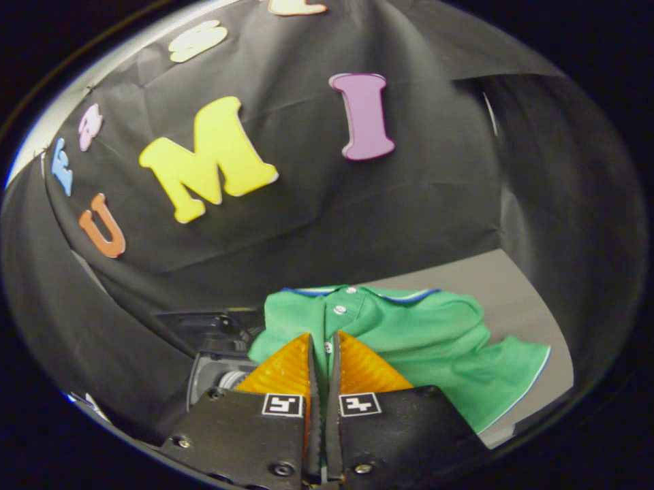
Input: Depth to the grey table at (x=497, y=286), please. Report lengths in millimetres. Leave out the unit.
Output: 237
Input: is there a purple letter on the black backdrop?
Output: yes, there is
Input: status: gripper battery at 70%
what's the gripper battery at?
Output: 70%
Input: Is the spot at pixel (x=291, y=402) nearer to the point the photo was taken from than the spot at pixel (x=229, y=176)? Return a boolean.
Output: True
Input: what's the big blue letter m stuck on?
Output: the big m is yellow, and it's on black fabric
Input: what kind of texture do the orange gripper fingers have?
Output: ridged
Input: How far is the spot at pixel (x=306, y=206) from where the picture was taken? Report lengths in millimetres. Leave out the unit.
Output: 610
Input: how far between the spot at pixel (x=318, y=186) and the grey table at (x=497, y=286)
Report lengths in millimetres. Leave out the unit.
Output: 498
